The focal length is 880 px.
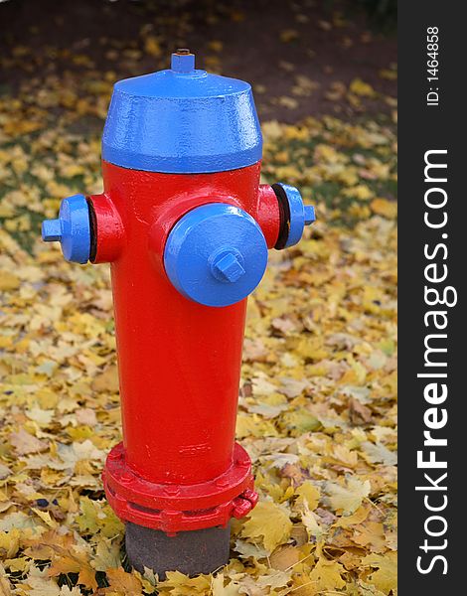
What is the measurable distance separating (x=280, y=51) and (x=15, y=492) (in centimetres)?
621

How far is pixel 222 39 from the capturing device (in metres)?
8.29

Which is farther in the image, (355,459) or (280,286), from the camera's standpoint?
(280,286)

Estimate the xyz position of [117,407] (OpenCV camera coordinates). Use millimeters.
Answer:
(-454, 431, 3438)

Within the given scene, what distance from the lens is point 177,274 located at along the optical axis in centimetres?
201

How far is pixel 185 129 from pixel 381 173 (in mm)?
4510

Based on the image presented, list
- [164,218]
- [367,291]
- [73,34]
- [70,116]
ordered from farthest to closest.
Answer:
[73,34] > [70,116] > [367,291] > [164,218]

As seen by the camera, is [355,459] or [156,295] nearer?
[156,295]

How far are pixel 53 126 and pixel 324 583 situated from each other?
15.7 ft

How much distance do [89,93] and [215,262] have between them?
5.40 metres

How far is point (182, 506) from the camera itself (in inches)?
90.5

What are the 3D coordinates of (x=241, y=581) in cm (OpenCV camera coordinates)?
(2, 78, 242)

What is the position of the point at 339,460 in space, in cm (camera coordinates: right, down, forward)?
(37, 56, 304)

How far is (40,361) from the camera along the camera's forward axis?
3738mm

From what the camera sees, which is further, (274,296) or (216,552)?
(274,296)

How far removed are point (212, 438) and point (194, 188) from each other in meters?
0.68

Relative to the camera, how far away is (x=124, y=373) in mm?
2322

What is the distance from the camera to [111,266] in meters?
2.29

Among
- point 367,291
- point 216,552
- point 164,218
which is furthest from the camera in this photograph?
point 367,291

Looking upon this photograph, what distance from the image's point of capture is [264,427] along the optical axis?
328 cm

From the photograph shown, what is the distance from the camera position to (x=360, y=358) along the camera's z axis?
396cm

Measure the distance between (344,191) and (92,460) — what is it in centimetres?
350

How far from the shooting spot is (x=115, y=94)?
212cm
